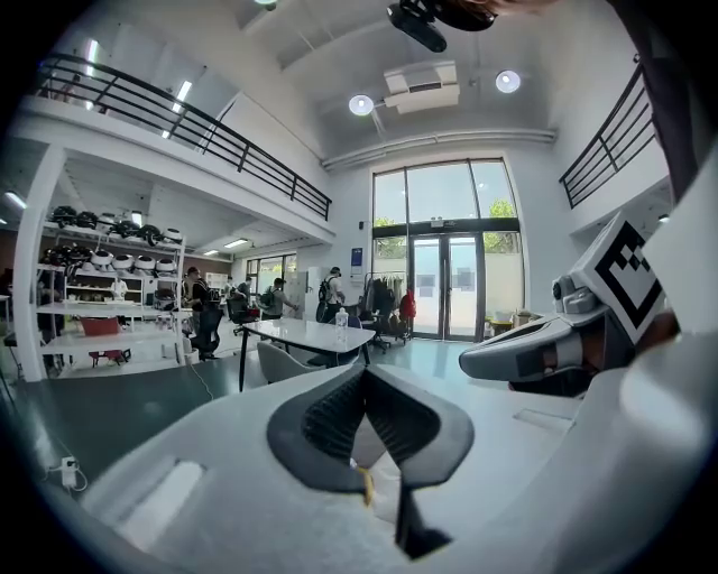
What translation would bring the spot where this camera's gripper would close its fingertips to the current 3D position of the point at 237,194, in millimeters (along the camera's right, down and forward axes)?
(-1845, -1376, 1920)

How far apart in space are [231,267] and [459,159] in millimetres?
8040

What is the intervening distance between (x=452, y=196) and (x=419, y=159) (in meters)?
1.205

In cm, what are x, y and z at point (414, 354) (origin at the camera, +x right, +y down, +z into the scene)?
(89.4, 119.6, 262.1)

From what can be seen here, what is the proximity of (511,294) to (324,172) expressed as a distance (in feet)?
17.863

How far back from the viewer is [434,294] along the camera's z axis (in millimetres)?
3524

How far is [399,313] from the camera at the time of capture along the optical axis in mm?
3342

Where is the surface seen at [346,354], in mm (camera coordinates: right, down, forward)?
(-141, 700, 1569)

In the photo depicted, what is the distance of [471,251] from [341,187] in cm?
365.1

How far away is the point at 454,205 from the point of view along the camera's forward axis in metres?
3.301

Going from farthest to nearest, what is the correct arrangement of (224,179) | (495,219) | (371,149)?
(371,149) → (495,219) → (224,179)

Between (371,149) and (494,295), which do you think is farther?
(371,149)

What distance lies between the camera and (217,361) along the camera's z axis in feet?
5.992

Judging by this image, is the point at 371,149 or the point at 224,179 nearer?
the point at 224,179

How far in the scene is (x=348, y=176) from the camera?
4.231 metres

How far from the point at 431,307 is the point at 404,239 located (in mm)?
1669

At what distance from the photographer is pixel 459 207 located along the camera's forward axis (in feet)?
10.702

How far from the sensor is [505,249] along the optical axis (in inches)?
112.96

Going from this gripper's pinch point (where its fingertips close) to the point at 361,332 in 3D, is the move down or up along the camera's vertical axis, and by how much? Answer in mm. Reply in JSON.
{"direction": "down", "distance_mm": 377}

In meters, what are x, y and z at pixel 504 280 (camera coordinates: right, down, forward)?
(2.946, -0.044, 2.874)

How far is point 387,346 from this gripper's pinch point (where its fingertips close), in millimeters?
3138

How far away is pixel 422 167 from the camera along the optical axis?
3612 millimetres

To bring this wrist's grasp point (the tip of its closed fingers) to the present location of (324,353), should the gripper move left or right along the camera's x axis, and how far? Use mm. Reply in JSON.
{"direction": "left", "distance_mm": 230}

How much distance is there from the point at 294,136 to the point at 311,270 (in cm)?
328.9

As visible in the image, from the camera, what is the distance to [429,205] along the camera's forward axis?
11.651ft

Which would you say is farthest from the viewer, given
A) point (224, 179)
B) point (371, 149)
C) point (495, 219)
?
point (371, 149)
